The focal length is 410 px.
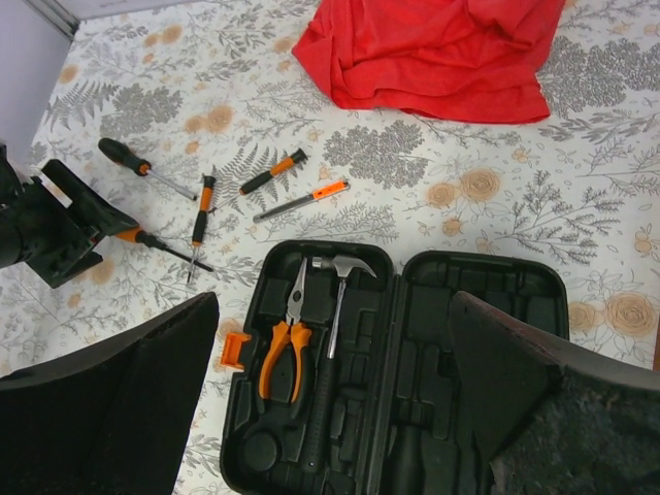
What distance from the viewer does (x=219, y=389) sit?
44.3 cm

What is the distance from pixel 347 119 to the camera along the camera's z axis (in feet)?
1.65

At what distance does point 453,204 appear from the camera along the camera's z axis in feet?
1.41

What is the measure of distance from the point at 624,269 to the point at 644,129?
148 mm

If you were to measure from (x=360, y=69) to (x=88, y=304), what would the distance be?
0.47m

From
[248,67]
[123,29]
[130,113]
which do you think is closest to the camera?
[248,67]

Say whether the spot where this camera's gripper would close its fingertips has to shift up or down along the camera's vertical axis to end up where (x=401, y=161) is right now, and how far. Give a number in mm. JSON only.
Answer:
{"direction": "up", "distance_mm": 123}

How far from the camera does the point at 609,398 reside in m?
0.06

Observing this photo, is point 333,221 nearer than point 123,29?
Yes

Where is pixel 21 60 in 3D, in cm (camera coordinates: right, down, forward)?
(-55.9, -34.3, 71.4)

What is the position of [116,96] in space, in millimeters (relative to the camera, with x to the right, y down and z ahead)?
(-355, -254, 651)

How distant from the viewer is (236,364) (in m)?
0.42

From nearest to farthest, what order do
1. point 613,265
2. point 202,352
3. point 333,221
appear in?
point 202,352, point 613,265, point 333,221

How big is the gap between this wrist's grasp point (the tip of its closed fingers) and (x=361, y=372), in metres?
0.26

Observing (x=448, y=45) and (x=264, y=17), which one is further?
(x=264, y=17)

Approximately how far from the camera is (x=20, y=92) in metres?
0.71

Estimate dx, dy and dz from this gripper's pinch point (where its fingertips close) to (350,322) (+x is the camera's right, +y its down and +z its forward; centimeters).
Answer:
(1.7, 5.0, 24.9)

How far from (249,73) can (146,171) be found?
0.663ft

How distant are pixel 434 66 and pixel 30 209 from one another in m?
0.46

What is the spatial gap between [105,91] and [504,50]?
612 mm

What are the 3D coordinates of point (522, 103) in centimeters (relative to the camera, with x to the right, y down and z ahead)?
(20.3, -16.0, 43.1)

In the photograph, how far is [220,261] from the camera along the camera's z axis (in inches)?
19.45

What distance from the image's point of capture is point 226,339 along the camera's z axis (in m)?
0.45

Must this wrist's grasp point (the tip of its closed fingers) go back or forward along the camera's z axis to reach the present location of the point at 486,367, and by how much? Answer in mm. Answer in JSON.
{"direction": "back", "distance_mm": 37}

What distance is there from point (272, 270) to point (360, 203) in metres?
0.12

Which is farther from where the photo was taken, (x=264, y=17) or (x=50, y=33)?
(x=50, y=33)

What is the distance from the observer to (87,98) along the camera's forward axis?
0.67 m
